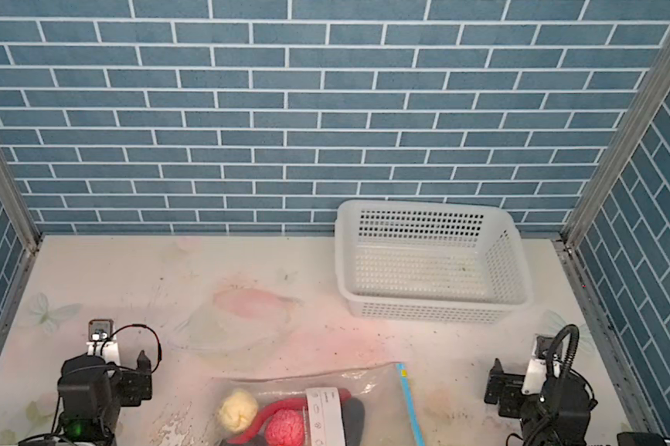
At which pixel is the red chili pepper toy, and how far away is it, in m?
(258, 425), 0.893 m
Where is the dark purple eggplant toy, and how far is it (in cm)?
(353, 418), 93.8 cm
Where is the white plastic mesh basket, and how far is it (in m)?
(415, 261), 1.189 m
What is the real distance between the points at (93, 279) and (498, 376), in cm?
79.4
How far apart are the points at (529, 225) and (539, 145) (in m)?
0.222
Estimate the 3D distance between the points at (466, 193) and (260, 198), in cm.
43.0
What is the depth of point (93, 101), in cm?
101.6
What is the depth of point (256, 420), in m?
0.903
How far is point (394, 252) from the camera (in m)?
1.205
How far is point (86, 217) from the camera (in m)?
1.238
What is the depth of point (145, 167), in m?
1.130
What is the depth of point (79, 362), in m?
0.753
